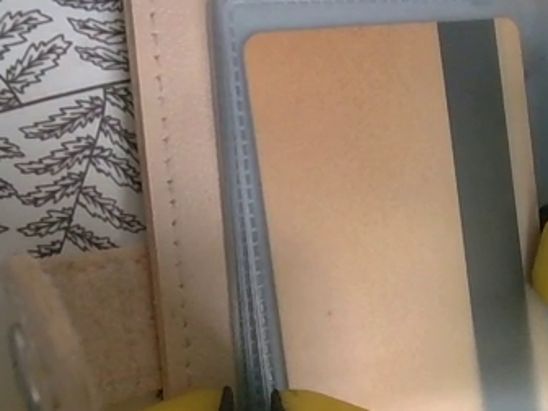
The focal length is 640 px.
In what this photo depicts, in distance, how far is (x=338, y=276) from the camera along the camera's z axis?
10.1cm

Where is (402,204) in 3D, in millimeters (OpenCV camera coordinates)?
(21, 0, 106)

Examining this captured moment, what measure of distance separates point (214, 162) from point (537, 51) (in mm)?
68

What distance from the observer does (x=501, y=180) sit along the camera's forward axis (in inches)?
4.55

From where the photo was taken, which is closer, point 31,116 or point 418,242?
point 31,116

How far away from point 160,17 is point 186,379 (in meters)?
0.052

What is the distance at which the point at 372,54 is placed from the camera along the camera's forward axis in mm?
103

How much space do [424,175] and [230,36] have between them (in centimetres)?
4.0

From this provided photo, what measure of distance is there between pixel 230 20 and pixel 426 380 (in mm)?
67

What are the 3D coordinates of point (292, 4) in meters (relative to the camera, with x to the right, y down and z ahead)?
(0.003, -0.031, 0.098)

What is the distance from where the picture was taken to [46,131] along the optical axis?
8.5 cm

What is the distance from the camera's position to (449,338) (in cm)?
11.1

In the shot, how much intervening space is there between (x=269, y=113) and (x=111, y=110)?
0.077 ft

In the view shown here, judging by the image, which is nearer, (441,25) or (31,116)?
(31,116)

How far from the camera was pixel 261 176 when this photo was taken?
0.312ft

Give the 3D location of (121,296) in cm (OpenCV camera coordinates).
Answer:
(-2.2, 1.3, 9.0)

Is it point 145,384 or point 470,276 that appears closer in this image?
point 145,384

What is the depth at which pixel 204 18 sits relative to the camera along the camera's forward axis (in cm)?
9.3

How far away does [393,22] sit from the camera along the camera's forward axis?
105mm

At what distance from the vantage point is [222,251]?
9.4 centimetres
